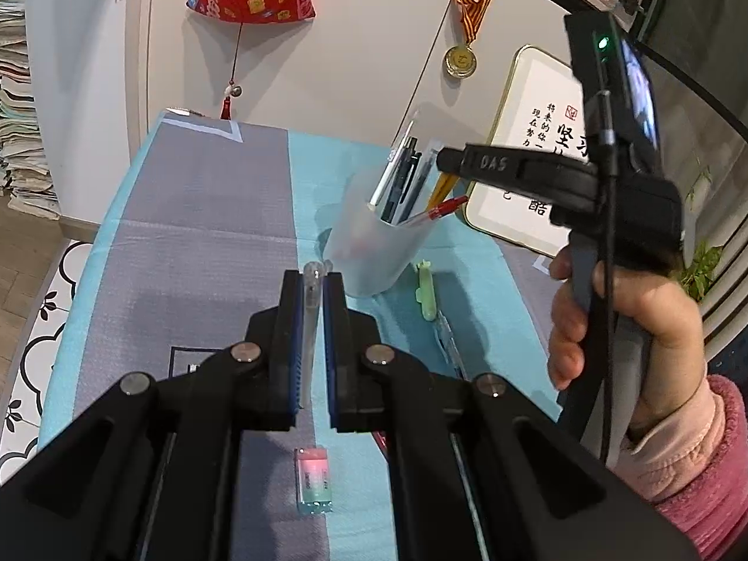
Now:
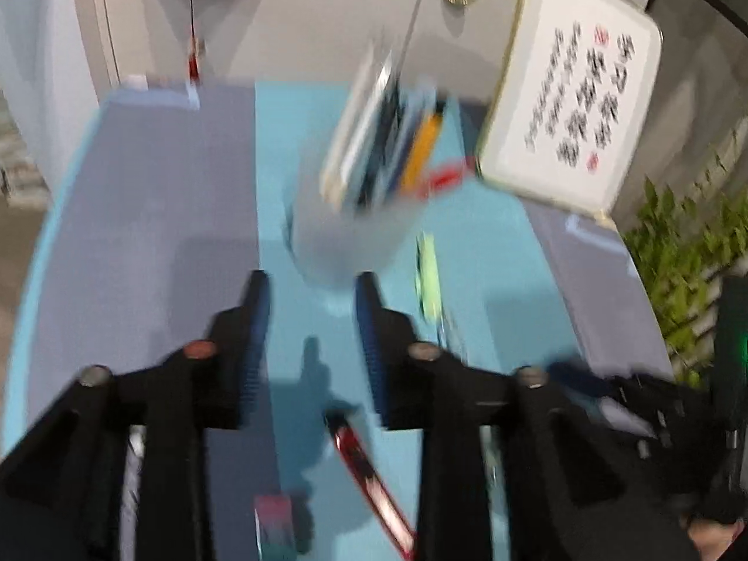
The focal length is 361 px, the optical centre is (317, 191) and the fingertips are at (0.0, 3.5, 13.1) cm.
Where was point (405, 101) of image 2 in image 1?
[420, 151]
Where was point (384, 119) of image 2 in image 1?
[404, 161]
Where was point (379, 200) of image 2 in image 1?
[395, 223]
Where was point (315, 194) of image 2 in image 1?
[360, 208]
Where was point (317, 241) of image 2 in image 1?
[352, 245]
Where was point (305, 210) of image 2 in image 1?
[346, 221]
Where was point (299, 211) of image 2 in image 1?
[337, 224]
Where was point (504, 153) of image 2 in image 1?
[486, 202]
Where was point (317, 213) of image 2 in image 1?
[358, 222]
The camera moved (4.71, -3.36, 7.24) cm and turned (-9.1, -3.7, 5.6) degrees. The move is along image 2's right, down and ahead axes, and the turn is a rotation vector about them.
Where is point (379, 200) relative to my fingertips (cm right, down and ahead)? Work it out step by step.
Same point in image 1: (395, 223)
Lens distortion: small
With the camera's turn undone = (395, 223) rotated by (9.1, 3.7, -5.6) degrees = (420, 157)
Parallax in y = 157 − 200 = -43 px
Pixels from centre = 157 − 191 = -34 px
Depth = (focal length × move down − pixels from centre × move ahead) ÷ parallax = (361 × (-3.36) − (-34) × 7.24) ÷ (-43) = (-1212.96 − (-246.16)) ÷ (-43) = -966.8 ÷ (-43) = 22.5 cm
Right of the camera = (x − centre x) × depth ÷ focal length = (379 − 317) × 22.5 ÷ 361 = 3.9 cm
Down from the camera = (y − centre y) × depth ÷ focal length = (200 − 191) × 22.5 ÷ 361 = 0.6 cm
From the fingertips = (right, down, depth) − fingertips = (3.9, 0.6, 22.5) − (0.0, 3.5, 13.1) = (3.9, -2.9, 9.4) cm
Between the fingers? no
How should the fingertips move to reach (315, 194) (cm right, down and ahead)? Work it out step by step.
Same point in image 1: (360, 208)
Lens distortion: small
With the camera's turn undone = (360, 208) rotated by (9.1, 3.7, -5.6) degrees = (383, 145)
Parallax in x = 383 − 315 = 68 px
Pixels from centre = 383 − 317 = 66 px
Depth = (focal length × move right − pixels from centre × move ahead) ÷ parallax = (361 × 4.71 − 66 × 7.24) ÷ 68 = (1700.31 − 477.84) ÷ 68 = 1222.47 ÷ 68 = 18.0 cm
Right of the camera = (x − centre x) × depth ÷ focal length = (315 − 317) × 18.0 ÷ 361 = -0.1 cm
Down from the camera = (y − centre y) × depth ÷ focal length = (194 − 191) × 18.0 ÷ 361 = 0.1 cm
From the fingertips = (right, down, depth) − fingertips = (-0.1, 0.1, 18.0) − (0.0, 3.5, 13.1) = (-0.1, -3.4, 4.9) cm
Between the fingers? no
